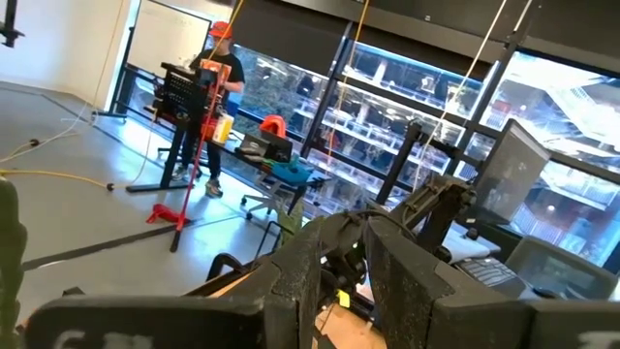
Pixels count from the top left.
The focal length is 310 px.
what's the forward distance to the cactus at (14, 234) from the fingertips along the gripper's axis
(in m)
0.074 meters
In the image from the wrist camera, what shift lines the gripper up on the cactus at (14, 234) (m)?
left: 0.199 meters, then down: 0.045 meters
